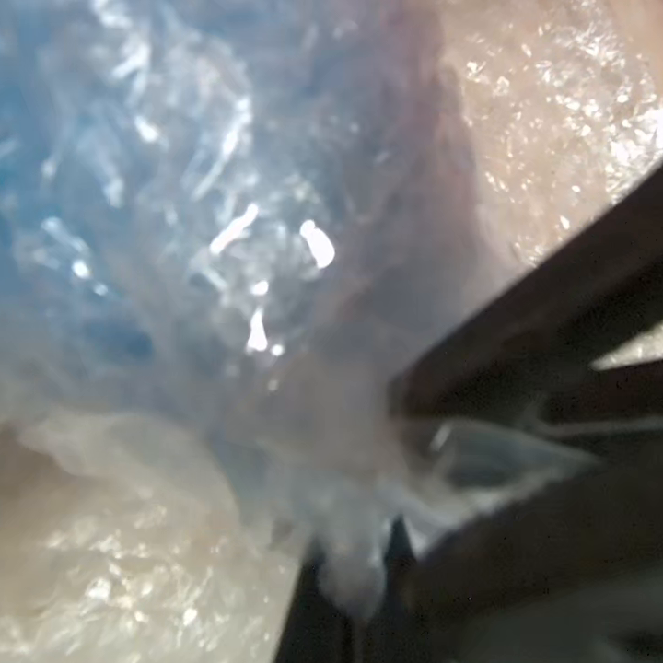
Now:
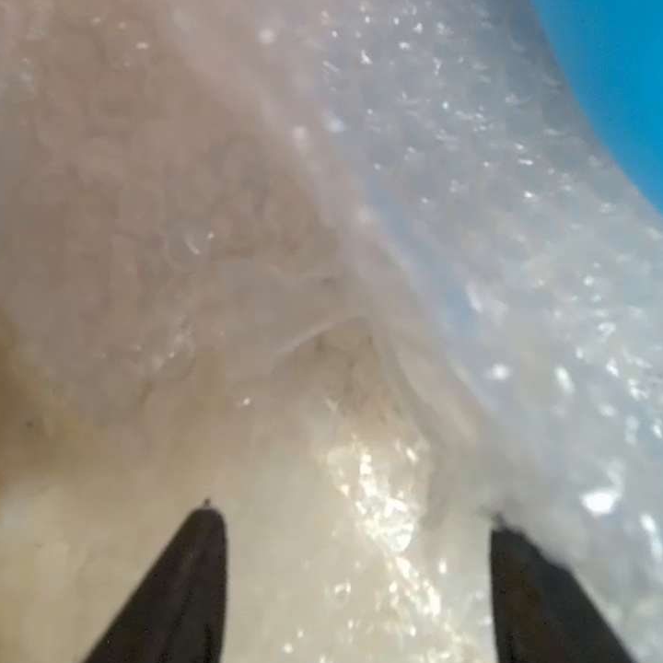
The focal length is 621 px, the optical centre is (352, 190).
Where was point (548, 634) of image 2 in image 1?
on the gripper
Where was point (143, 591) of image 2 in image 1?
on the gripper
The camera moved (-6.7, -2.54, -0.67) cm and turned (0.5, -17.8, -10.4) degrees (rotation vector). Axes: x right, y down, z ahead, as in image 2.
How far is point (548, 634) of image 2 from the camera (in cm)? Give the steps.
Same point in image 1: it moves with the camera, so can't triangulate
Depth ≈ 6.9 cm
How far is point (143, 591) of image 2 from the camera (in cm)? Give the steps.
Same point in image 1: it moves with the camera, so can't triangulate
Depth ≈ 7.5 cm
